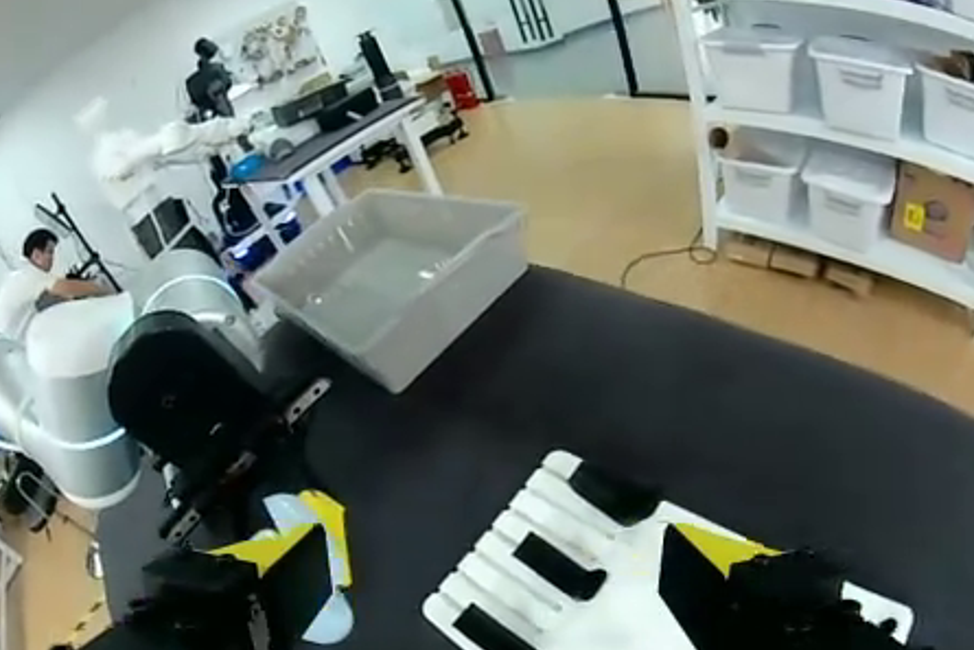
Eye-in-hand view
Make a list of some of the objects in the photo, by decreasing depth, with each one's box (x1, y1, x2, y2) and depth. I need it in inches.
cardboard box: [722, 234, 773, 269]; 60.3 in
cardboard box: [768, 245, 821, 278]; 55.7 in
white storage bin: [722, 129, 805, 223]; 51.1 in
cardboard box: [823, 263, 873, 298]; 48.7 in
white storage bin: [803, 144, 895, 252]; 40.8 in
white storage bin: [703, 28, 803, 114]; 39.0 in
gray plastic bin: [254, 190, 527, 394]; 24.1 in

